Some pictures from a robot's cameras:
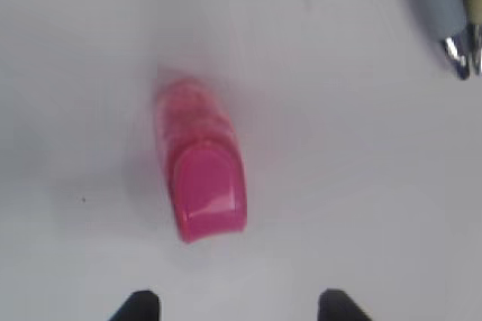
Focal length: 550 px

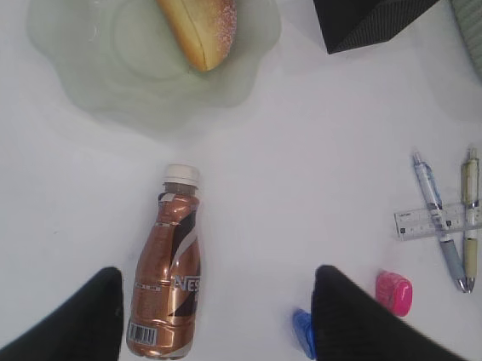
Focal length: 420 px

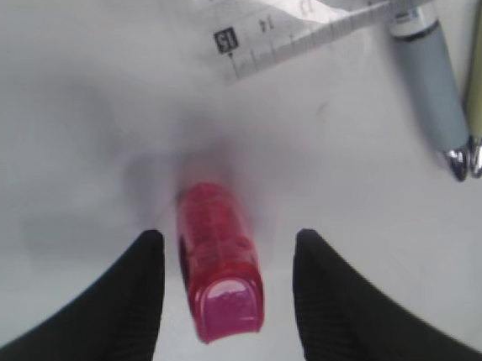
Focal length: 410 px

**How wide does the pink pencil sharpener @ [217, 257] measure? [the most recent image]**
2.0 centimeters

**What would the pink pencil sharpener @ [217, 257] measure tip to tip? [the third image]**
Maybe 4.2 centimeters.

